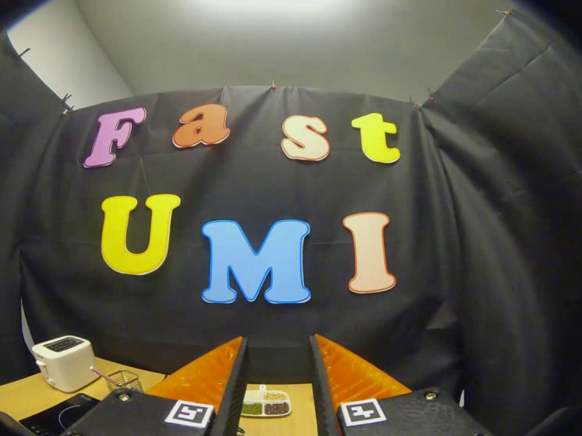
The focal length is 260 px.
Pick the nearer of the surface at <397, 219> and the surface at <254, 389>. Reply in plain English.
The surface at <254, 389>, by the look of it.
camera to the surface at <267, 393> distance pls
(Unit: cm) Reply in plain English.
Approximately 58.7cm.
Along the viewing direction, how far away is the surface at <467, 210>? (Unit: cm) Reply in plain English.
The camera is 68.1cm from the surface at <467, 210>.
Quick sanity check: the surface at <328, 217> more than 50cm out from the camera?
Yes
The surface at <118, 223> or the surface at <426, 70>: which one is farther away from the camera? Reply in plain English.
It's the surface at <426, 70>.
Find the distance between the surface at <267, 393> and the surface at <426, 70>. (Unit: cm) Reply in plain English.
My estimate is 247.1cm.
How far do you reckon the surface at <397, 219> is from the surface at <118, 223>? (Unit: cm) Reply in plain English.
Close to 101.2cm.
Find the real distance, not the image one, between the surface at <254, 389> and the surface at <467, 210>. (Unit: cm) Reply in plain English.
My estimate is 96.3cm.
